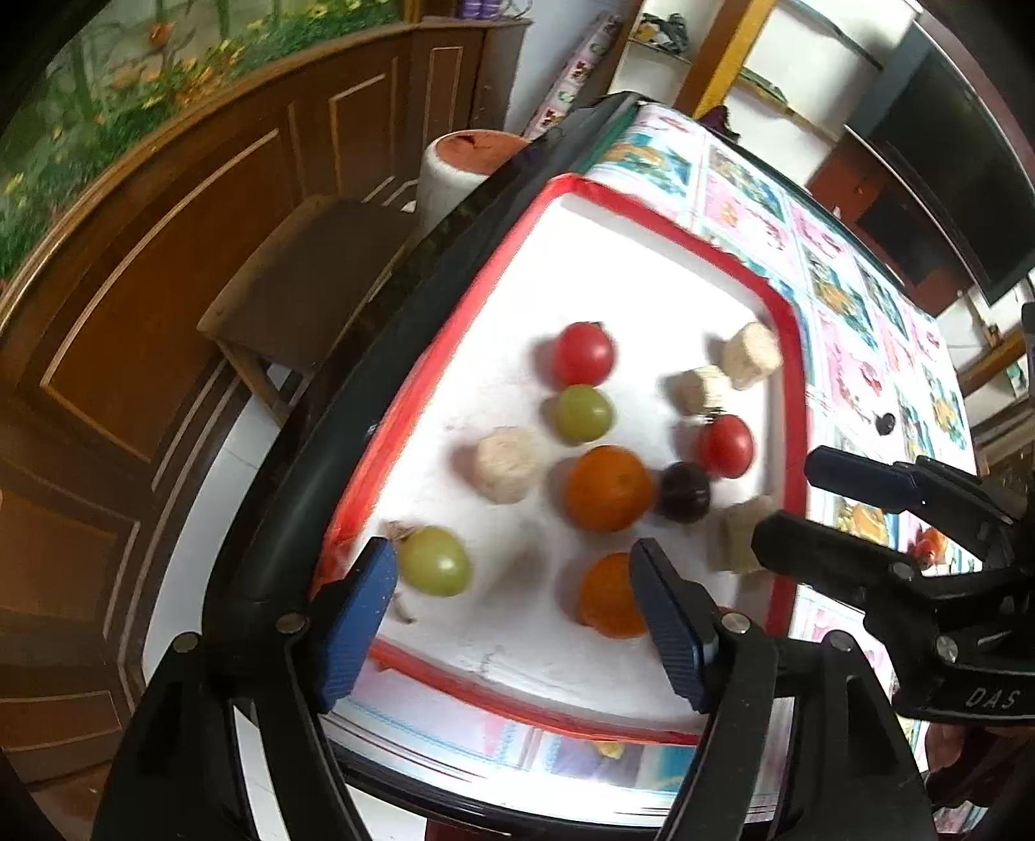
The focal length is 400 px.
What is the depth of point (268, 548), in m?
0.140
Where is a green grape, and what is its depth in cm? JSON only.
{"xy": [433, 559], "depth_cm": 13.5}
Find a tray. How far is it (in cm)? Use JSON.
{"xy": [587, 255], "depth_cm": 23.6}
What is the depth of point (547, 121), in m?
1.149
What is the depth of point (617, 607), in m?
0.131
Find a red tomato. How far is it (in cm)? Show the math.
Location: (583, 351)
Edge pixels: (553, 354), (615, 354)
Span in the image = 615 - 553 = 62 px
Physical span ≈ 2.9 cm
Distance = focal length × physical span / span in the image = 400 × 2.9 / 62 = 18.7 cm
